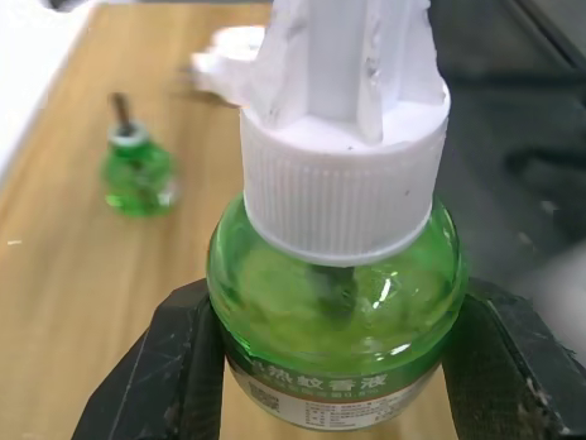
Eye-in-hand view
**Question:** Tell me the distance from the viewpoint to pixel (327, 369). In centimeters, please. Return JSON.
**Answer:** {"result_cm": 6.9}

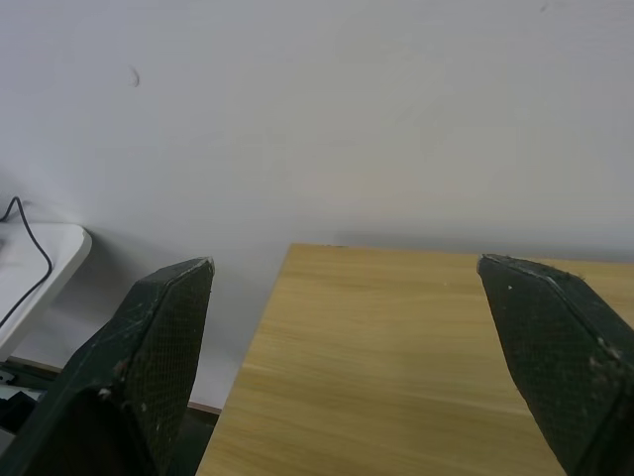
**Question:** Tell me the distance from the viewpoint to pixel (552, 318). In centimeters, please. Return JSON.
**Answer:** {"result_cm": 7.1}

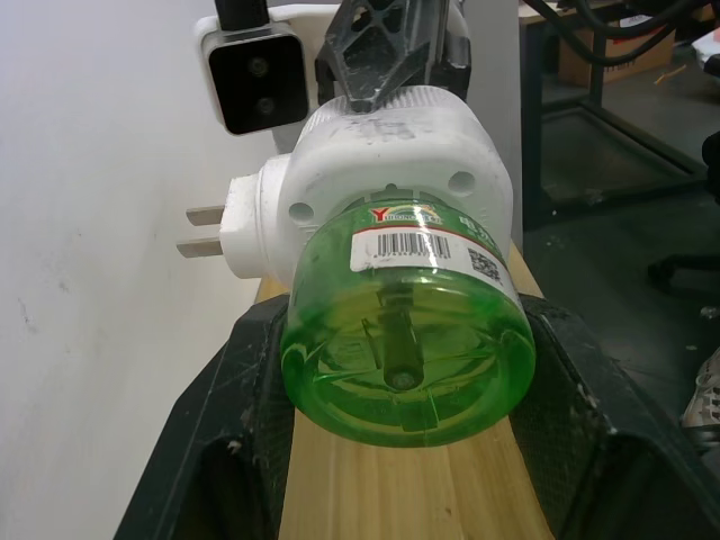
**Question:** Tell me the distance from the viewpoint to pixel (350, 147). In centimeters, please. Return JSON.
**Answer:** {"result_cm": 9.3}

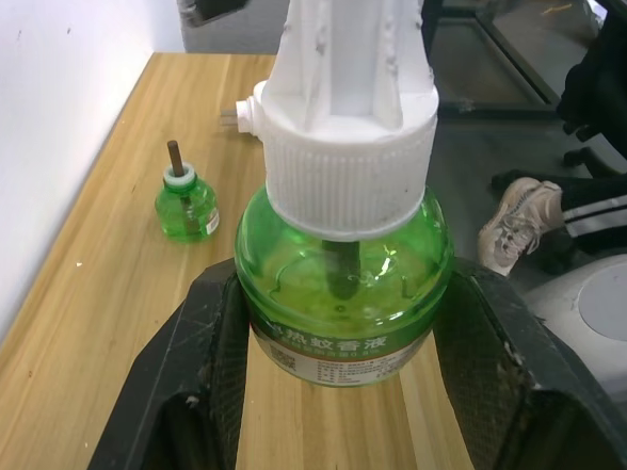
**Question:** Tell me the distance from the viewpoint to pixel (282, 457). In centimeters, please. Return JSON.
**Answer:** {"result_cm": 21.0}

